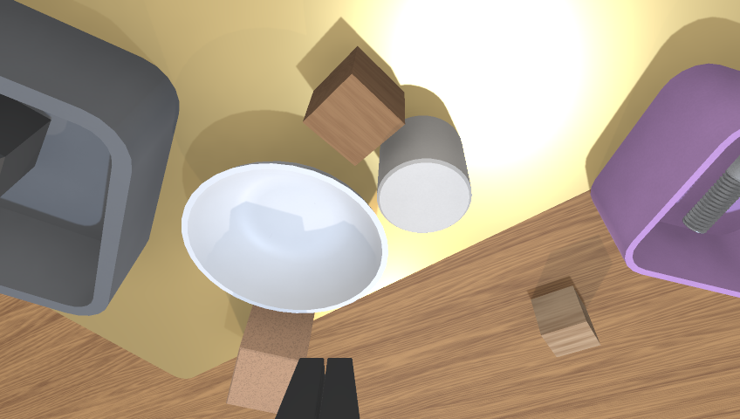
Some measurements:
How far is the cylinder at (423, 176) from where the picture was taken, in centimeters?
18.1
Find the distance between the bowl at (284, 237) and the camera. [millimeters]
255
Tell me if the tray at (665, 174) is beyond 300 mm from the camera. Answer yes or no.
no
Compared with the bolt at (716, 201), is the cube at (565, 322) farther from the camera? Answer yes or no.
yes
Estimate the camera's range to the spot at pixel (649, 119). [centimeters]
19.5
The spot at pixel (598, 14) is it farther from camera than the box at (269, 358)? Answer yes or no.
no
